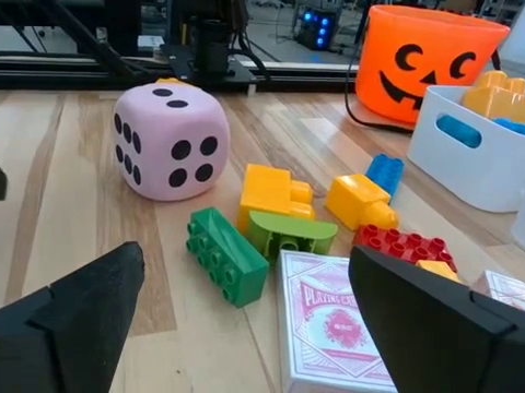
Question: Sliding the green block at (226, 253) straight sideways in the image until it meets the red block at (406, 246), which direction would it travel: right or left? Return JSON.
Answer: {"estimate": "right"}

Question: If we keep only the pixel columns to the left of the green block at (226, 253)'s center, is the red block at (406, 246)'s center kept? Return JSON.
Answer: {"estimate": "no"}

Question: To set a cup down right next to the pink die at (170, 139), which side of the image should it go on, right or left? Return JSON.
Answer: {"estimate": "left"}

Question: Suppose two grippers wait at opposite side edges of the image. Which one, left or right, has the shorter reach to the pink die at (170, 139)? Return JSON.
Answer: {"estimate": "left"}

